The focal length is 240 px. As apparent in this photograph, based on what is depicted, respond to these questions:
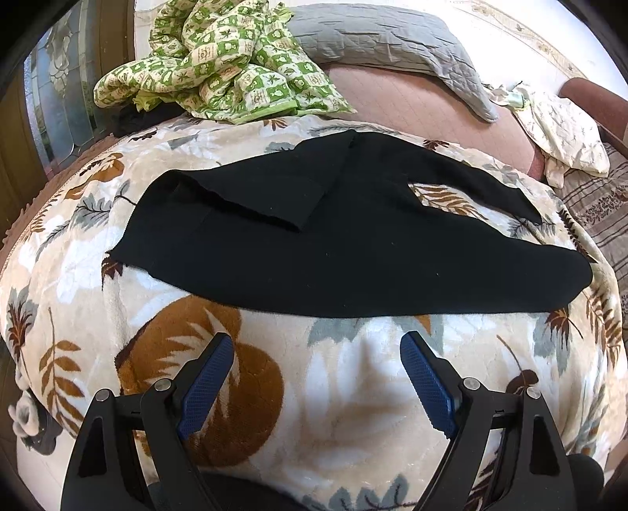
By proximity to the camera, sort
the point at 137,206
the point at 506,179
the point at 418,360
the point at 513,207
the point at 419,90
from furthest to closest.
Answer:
the point at 419,90, the point at 506,179, the point at 513,207, the point at 137,206, the point at 418,360

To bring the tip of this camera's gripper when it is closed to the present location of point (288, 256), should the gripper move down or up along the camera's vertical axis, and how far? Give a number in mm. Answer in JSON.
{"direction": "up", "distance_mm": 44}

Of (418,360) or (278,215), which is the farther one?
(278,215)

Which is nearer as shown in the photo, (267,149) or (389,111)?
(267,149)

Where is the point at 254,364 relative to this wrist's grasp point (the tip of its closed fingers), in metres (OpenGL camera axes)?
(-0.037, -0.023, -0.003)

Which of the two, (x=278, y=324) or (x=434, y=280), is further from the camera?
(x=434, y=280)

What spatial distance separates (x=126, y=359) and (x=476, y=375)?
0.795 ft

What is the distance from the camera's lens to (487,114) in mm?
381

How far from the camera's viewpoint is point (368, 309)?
161 mm

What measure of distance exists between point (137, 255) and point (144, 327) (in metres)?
0.063

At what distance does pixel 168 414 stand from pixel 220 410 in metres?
0.073

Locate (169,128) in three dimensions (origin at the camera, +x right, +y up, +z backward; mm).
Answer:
(-325, 308, -394)

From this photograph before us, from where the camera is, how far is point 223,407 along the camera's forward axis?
0.381ft

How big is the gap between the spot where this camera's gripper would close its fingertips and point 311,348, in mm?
20

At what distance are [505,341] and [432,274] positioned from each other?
9.1cm

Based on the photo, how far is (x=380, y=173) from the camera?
0.244 meters

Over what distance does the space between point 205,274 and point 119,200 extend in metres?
0.160

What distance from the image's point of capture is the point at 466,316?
0.540 feet

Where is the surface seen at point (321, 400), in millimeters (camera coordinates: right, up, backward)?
(3, -76, -125)

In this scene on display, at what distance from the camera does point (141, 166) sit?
0.726 ft

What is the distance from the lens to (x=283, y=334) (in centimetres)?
14.7

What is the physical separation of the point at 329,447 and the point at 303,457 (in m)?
0.016

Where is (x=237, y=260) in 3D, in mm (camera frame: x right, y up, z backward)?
(-59, 6, -174)

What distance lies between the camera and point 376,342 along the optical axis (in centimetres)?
14.8

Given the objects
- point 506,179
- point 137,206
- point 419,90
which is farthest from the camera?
point 419,90

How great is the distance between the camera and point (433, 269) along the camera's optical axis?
18.1 cm

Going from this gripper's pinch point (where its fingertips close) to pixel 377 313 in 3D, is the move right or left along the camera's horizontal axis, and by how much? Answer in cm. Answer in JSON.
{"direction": "right", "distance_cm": 4.2}
